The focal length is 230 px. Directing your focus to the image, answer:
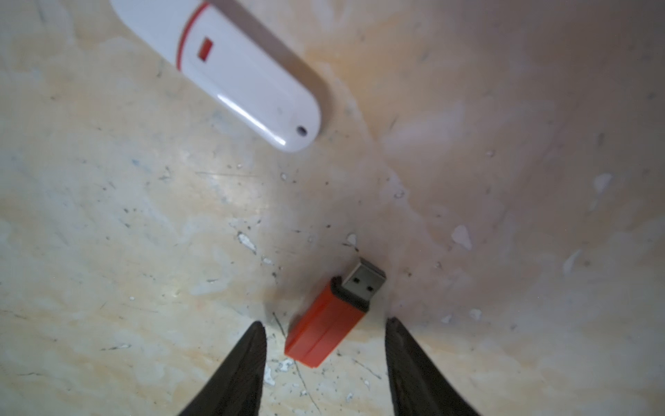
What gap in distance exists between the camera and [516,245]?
84 millimetres

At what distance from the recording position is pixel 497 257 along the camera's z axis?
0.282ft

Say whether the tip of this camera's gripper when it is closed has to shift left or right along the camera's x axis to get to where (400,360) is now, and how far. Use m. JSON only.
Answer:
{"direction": "right", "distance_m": 0.025}

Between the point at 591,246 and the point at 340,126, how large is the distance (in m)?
0.10

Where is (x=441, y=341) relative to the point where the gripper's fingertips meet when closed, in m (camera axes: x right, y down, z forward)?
(0.051, 0.007, 0.007)

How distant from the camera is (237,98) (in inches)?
2.52

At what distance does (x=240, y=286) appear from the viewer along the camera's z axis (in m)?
0.10

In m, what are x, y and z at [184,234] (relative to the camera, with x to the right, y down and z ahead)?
(-0.053, 0.012, 0.089)

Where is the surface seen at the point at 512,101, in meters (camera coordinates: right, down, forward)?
(0.055, -0.027, 0.067)

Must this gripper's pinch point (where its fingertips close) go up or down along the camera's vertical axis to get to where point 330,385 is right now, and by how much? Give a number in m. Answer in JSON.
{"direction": "down", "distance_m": 0.036}

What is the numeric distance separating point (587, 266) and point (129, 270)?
0.18m

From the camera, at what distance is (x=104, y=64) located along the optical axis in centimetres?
6.9

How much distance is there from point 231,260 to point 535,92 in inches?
4.43

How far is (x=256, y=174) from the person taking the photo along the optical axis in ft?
0.26

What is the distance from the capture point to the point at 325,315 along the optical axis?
3.53 inches

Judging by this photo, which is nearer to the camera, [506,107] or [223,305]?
[506,107]

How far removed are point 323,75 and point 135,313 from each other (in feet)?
0.41

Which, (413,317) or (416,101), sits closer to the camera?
(416,101)

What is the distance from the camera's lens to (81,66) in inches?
2.73

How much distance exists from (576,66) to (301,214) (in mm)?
89

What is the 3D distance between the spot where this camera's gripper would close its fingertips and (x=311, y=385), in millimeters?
43

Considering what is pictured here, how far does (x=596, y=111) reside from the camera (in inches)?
2.66

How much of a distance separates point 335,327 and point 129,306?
9.2 cm

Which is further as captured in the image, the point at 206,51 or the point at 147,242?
the point at 147,242

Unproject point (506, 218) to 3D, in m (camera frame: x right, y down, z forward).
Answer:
(0.063, 0.006, 0.080)
